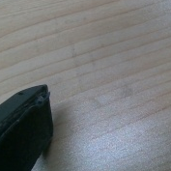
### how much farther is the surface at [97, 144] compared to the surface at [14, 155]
Roughly 40 millimetres.

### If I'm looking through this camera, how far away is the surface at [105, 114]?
Roughly 122 millimetres.

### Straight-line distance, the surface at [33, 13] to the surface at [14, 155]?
Roughly 115 millimetres.

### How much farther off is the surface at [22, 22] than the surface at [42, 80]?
Roughly 21 millimetres.

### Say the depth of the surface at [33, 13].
Roughly 162 millimetres.

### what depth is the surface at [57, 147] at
Roughly 121 millimetres.

